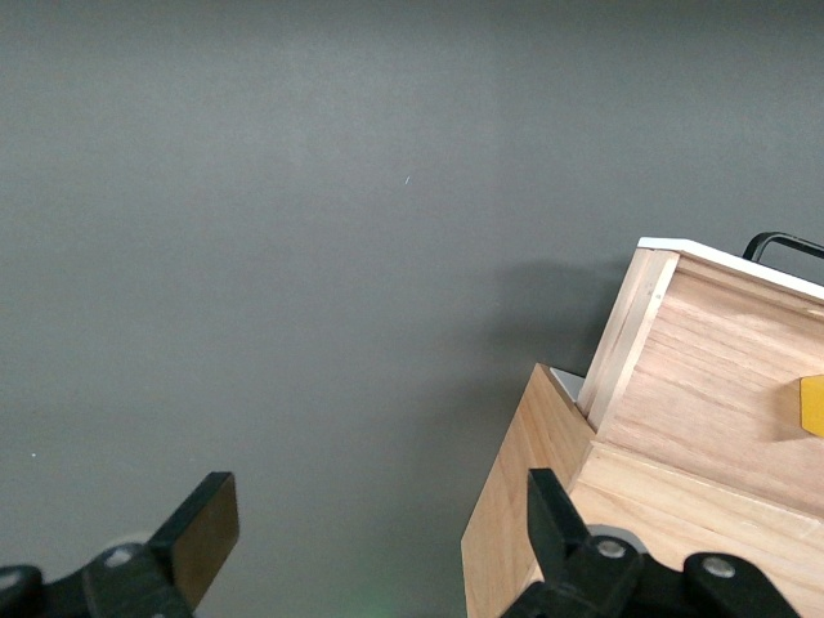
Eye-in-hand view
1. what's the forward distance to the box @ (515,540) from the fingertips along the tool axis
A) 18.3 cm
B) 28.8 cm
B
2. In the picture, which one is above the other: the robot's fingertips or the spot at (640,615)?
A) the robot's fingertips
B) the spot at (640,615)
A
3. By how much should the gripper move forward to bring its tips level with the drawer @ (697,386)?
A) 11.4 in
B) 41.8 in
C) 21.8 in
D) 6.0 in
A
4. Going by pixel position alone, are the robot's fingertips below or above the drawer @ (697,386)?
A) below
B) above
A
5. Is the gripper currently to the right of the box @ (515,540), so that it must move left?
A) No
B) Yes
A
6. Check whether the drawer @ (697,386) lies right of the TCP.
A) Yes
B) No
A
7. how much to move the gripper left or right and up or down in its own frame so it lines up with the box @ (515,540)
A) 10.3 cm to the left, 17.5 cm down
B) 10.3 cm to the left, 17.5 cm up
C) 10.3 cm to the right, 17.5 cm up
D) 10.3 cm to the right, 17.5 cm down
D
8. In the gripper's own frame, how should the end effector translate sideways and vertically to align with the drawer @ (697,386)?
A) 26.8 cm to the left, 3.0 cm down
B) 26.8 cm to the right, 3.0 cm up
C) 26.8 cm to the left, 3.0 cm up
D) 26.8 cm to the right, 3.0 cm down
D
